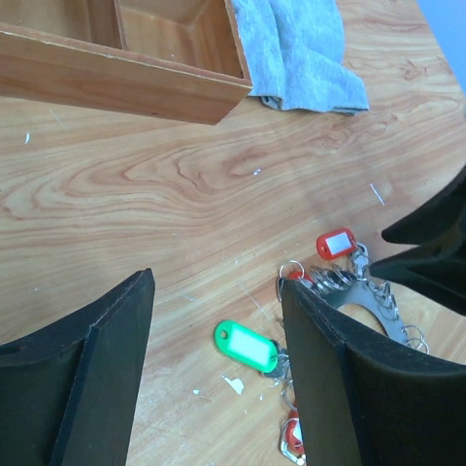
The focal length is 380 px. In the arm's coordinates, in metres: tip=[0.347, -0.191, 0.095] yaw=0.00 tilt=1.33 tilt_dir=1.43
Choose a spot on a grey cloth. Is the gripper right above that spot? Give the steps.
Grey cloth: at (292, 38)
Going straight down, the gripper lands at: (141, 320)
Error right in the picture ≈ 0.099 m
Error up in the picture ≈ 0.255 m
Picture right, in the arm's axes = (cos(yaw), sin(yaw)) = (cos(0.00), sin(0.00)) = (1.000, 0.000)
Picture up, in the arm's axes = (-sin(yaw), cos(yaw)) = (0.000, 1.000)
Move = error right · picture right + error up · picture up = 0.099 · (1.000, 0.000) + 0.255 · (0.000, 1.000) = (0.099, 0.255) m
New position = tip + move = (0.347, -0.191) + (0.099, 0.255) = (0.446, 0.064) m
Length of the move = √(0.099² + 0.255²) = 0.274 m
Lined up (within 0.02 m)? 0.274 ≥ 0.02, so no
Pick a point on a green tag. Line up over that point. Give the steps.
Green tag: at (238, 342)
Going straight down, the gripper lands at: (141, 320)
Error right in the picture ≈ 0.064 m
Error up in the picture ≈ -0.006 m
Picture right, in the arm's axes = (cos(yaw), sin(yaw)) = (cos(0.00), sin(0.00)) = (1.000, 0.000)
Picture up, in the arm's axes = (-sin(yaw), cos(yaw)) = (0.000, 1.000)
Move = error right · picture right + error up · picture up = 0.064 · (1.000, 0.000) + (-0.006) · (0.000, 1.000) = (0.064, -0.006) m
New position = tip + move = (0.347, -0.191) + (0.064, -0.006) = (0.411, -0.197) m
Length of the move = √(0.064² + (-0.006)²) = 0.064 m
Lined up before moving (within 0.02 m)? 0.064 ≥ 0.02, so no
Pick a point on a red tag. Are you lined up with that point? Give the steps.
Red tag: at (338, 243)
Going straight down, the gripper lands at: (141, 320)
Error right in the picture ≈ 0.167 m
Error up in the picture ≈ 0.086 m
Picture right, in the arm's axes = (cos(yaw), sin(yaw)) = (cos(0.00), sin(0.00)) = (1.000, 0.000)
Picture up, in the arm's axes = (-sin(yaw), cos(yaw)) = (0.000, 1.000)
Move = error right · picture right + error up · picture up = 0.167 · (1.000, 0.000) + 0.086 · (0.000, 1.000) = (0.167, 0.086) m
New position = tip + move = (0.347, -0.191) + (0.167, 0.086) = (0.514, -0.105) m
Length of the move = √(0.167² + 0.086²) = 0.188 m
Lined up (within 0.02 m)? 0.188 ≥ 0.02, so no
